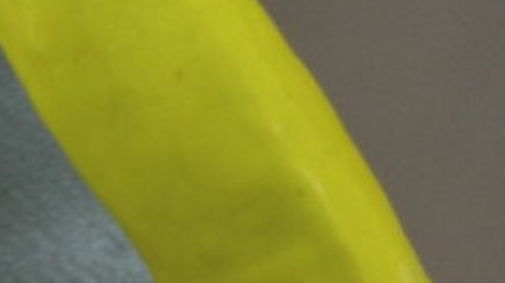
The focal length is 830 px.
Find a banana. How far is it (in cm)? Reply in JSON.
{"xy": [167, 85], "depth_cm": 12.9}
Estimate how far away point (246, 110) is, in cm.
13.1
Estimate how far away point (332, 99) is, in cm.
36.2
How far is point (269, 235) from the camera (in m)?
0.128
